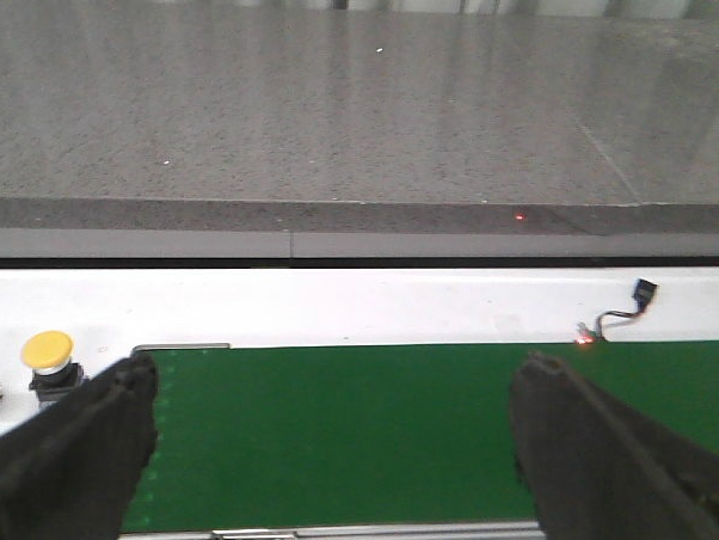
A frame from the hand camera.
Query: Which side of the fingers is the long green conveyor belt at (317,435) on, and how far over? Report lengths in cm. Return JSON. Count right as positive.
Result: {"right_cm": -1.1}
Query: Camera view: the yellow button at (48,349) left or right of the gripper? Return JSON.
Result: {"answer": "left"}
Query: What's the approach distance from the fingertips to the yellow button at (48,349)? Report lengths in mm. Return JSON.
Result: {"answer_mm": 323}
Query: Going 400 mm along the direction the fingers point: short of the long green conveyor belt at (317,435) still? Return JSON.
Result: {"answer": false}
